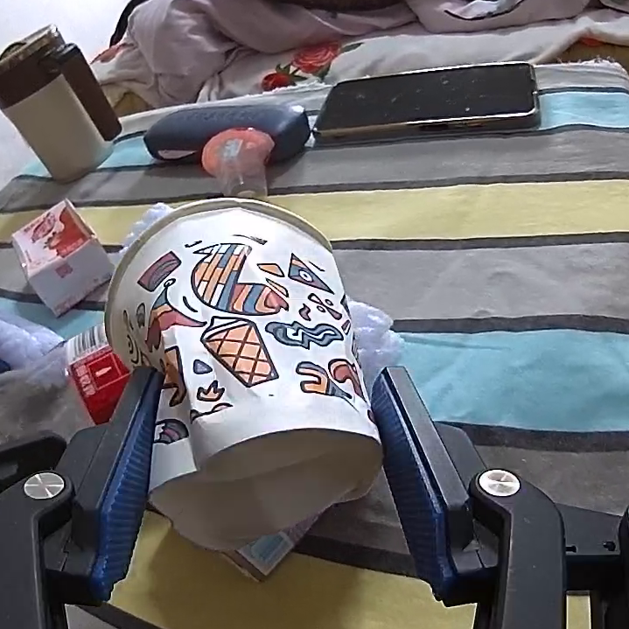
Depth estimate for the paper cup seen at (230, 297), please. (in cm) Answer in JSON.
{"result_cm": 11.5}
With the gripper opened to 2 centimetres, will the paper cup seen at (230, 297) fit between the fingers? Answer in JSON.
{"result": false}
